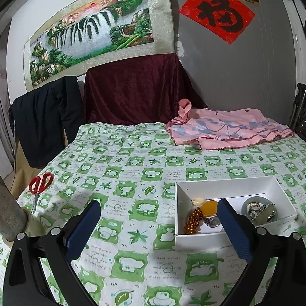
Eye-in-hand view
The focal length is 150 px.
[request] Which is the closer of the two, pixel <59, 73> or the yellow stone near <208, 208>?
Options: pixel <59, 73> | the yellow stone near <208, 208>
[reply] the yellow stone near <208, 208>
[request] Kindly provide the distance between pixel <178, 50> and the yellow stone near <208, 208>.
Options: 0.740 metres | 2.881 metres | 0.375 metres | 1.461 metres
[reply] 0.740 metres
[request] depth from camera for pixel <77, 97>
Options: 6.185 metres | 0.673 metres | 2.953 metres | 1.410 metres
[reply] 0.673 metres
